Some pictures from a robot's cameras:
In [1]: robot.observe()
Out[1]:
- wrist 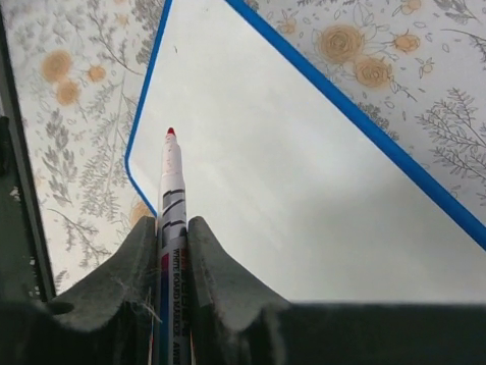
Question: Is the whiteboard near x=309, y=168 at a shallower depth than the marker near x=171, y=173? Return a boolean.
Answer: False

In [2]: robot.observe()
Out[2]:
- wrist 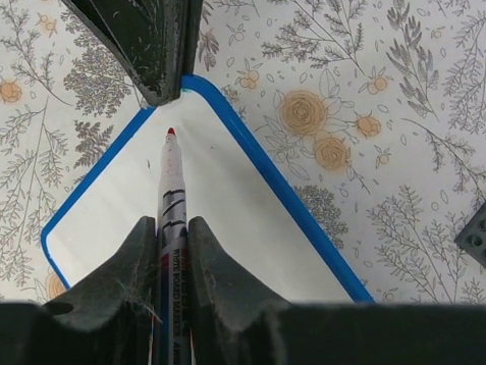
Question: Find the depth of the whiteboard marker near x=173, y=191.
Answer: The whiteboard marker near x=173, y=191 appears at a camera distance of 15.3 centimeters.

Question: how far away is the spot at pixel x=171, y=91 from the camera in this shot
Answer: The depth of the spot at pixel x=171, y=91 is 18.3 centimeters.

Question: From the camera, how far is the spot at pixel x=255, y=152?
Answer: Looking through the camera, the spot at pixel x=255, y=152 is about 18.0 centimeters away.

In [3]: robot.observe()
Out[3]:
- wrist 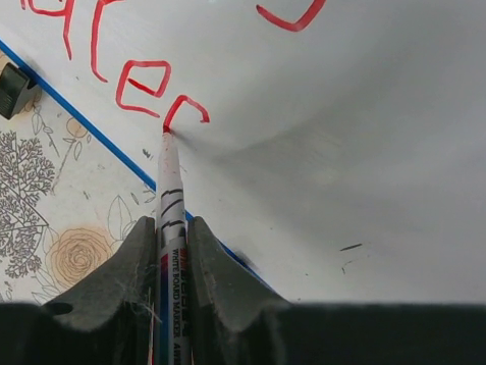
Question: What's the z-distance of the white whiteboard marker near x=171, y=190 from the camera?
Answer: The white whiteboard marker near x=171, y=190 sits 15.4 centimeters from the camera.

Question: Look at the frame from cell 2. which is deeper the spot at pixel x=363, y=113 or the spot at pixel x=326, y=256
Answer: Comparing the spot at pixel x=326, y=256 and the spot at pixel x=363, y=113, the more distant object is the spot at pixel x=363, y=113.

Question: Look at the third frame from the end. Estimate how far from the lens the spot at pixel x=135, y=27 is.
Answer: The spot at pixel x=135, y=27 sits 46.3 centimeters from the camera.

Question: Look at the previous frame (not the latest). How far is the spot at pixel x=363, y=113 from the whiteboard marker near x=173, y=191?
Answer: The actual distance between the spot at pixel x=363, y=113 and the whiteboard marker near x=173, y=191 is close to 27.0 centimeters.

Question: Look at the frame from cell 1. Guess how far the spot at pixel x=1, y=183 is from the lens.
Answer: Seen from the camera, the spot at pixel x=1, y=183 lies at a depth of 44.7 centimeters.

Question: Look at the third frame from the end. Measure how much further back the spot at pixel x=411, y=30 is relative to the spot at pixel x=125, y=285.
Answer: The spot at pixel x=411, y=30 sits deeper in the scene than the spot at pixel x=125, y=285, by 32.7 centimeters.

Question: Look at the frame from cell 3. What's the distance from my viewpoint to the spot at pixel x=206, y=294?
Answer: The spot at pixel x=206, y=294 appears at a camera distance of 8.3 centimeters.

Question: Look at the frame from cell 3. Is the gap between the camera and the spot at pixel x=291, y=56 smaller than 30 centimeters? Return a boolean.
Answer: True

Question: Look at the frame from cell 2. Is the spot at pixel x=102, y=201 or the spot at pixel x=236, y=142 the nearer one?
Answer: Out of the spot at pixel x=102, y=201 and the spot at pixel x=236, y=142, closest to the camera is the spot at pixel x=236, y=142.

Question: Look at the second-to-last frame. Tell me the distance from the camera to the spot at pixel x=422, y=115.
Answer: From the lens, the spot at pixel x=422, y=115 is about 39.2 centimeters away.

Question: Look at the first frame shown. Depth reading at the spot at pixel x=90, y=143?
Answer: Relative to the camera, the spot at pixel x=90, y=143 sits at a depth of 44.0 centimeters.

